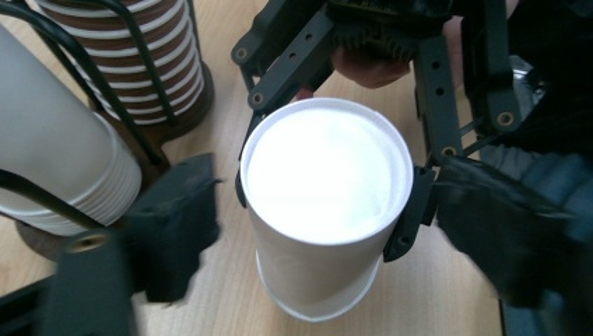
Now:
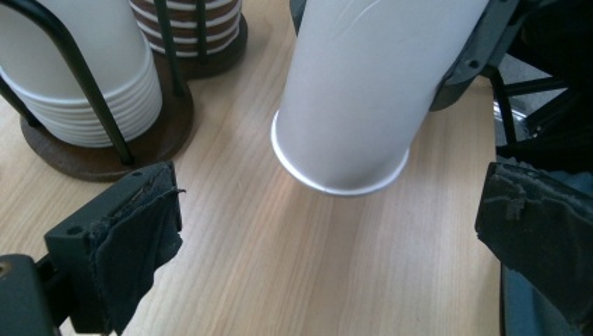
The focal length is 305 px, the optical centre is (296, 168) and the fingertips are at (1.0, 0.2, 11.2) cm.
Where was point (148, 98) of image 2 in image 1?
[125, 182]
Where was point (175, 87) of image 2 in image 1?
[150, 157]
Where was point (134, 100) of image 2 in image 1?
[110, 190]
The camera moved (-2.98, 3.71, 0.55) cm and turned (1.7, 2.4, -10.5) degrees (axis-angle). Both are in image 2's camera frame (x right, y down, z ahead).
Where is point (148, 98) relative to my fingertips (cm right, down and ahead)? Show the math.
In image 1: (125, 182)
Lens distortion: small
Without the rotation = (125, 182) rotated by (-1.7, -2.4, 10.5) degrees = (107, 158)
Parallax in y = 158 − 98 = 60 px
Pixels from centre = 158 − 168 = -10 px
Depth = (focal length × move down − pixels from centre × move ahead) ÷ parallax = (305 × 3.71 − (-10) × 0.55) ÷ 60 = (1131.55 − (-5.5)) ÷ 60 = 1137.05 ÷ 60 = 19.0 cm
Right of the camera = (x − centre x) × depth ÷ focal length = (148 − 296) × 19.0 ÷ 305 = -9.2 cm
Down from the camera = (y − centre y) × depth ÷ focal length = (98 − 168) × 19.0 ÷ 305 = -4.4 cm
From the fingertips = (right, down, depth) − fingertips = (-9.2, -4.4, 19.0) − (1.0, 0.2, 11.2) = (-10.2, -4.6, 7.8) cm
Between the fingers? no
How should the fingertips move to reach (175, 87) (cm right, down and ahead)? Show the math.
In image 1: (150, 157)
Lens distortion: small
Without the rotation = (150, 157) rotated by (-1.7, -2.4, 10.5) degrees = (138, 138)
Parallax in y = 138 − 87 = 51 px
Pixels from centre = 138 − 168 = -30 px
Depth = (focal length × move down − pixels from centre × move ahead) ÷ parallax = (305 × 3.71 − (-30) × 0.55) ÷ 51 = (1131.55 − (-16.5)) ÷ 51 = 1148.05 ÷ 51 = 22.5 cm
Right of the camera = (x − centre x) × depth ÷ focal length = (175 − 296) × 22.5 ÷ 305 = -8.9 cm
Down from the camera = (y − centre y) × depth ÷ focal length = (87 − 168) × 22.5 ÷ 305 = -6.0 cm
From the fingertips = (right, down, depth) − fingertips = (-8.9, -6.0, 22.5) − (1.0, 0.2, 11.2) = (-9.9, -6.2, 11.3) cm
Between the fingers? no
